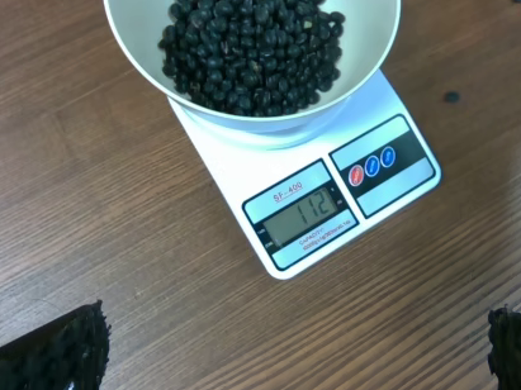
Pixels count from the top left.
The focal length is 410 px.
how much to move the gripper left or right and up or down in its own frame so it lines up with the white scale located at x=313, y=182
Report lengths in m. Right 0.004 metres, down 0.057 metres.
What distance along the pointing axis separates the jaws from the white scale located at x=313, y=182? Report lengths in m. Approx. 0.195 metres.
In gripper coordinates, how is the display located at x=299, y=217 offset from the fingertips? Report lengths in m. Left 0.005 metres, down 0.077 metres, forward 0.181 metres.
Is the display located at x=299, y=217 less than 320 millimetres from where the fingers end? Yep.
